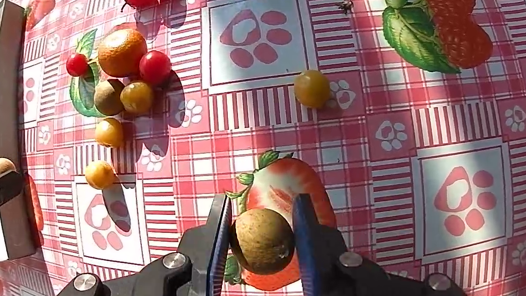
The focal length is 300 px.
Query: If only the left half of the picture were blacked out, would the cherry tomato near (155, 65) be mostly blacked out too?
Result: yes
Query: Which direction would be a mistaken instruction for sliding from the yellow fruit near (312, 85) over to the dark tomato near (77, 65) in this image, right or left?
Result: right
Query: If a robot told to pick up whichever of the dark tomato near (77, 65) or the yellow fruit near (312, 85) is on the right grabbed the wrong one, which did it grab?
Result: the dark tomato
